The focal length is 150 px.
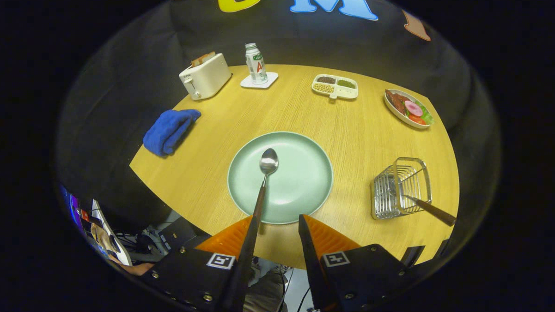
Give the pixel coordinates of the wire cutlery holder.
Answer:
(399, 188)

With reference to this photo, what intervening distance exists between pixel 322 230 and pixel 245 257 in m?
0.069

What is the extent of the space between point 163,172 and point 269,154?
1.050 ft

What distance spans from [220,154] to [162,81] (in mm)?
943

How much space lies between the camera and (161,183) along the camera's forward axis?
0.327 meters

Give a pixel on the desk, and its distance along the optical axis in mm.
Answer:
(353, 129), 349 mm

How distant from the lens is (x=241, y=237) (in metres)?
0.102

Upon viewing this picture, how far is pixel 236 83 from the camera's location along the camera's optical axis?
22.59 inches

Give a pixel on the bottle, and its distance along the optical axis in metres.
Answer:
(255, 63), 0.441 metres

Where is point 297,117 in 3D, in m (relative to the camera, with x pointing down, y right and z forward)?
(-0.120, 0.054, 0.395)

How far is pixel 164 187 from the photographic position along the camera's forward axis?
1.047 feet

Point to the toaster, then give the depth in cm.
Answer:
(205, 76), 44.2 cm

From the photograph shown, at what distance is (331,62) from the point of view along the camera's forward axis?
54.0 cm

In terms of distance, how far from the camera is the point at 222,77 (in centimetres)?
54.5

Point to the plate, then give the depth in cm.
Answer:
[308, 171], 29.4 cm

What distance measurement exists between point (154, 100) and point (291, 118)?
0.880 m

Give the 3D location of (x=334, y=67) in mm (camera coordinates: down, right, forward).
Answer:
(-482, 271, 564)

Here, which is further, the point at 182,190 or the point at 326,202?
the point at 182,190

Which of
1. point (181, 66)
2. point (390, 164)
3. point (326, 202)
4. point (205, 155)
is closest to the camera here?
point (326, 202)

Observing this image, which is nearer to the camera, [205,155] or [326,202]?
[326,202]

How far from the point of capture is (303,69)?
0.588 meters

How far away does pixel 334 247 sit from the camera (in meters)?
0.081
